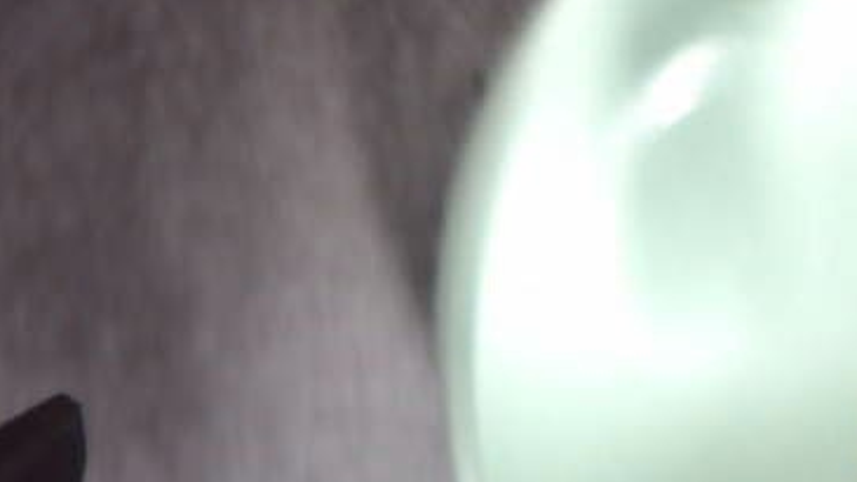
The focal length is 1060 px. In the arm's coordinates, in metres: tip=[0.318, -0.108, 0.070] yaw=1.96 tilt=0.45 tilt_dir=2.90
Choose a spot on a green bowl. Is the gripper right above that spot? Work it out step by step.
Green bowl: pixel (853, 116)
Spot straight below the gripper: (490, 419)
Error right in the image ≈ 0.079 m
Error up in the image ≈ 0.038 m
Image right, in the arm's axes = (cos(yaw), sin(yaw)) = (cos(1.96), sin(1.96)) = (-0.379, 0.925)
Image up, in the arm's axes = (-sin(yaw), cos(yaw)) = (-0.925, -0.379)
Move = error right * image right + error up * image up = 0.079 * (-0.379, 0.925) + 0.038 * (-0.925, -0.379) = (-0.065, 0.059) m
Goal = tip + move = (0.318, -0.108) + (-0.065, 0.059) = (0.253, -0.049) m
Distance to move = sqrt((-0.065)^2 + 0.059^2) = 0.088 m
Lined up (within 0.02 m)? 0.088 >= 0.02, so no
